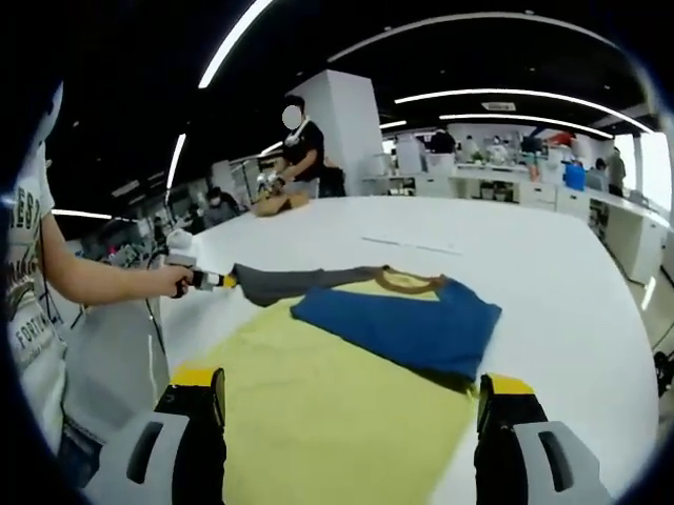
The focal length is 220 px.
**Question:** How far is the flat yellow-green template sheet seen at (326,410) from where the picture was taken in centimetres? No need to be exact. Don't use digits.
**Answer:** Twenty centimetres.

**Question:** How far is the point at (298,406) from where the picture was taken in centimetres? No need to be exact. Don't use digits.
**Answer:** Twenty-one centimetres.

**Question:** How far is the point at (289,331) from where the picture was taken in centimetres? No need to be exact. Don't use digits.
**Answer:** Thirty-two centimetres.

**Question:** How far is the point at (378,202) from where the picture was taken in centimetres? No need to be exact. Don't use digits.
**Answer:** One hundred four centimetres.

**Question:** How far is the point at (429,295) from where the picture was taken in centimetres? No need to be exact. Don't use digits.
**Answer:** Thirty-four centimetres.

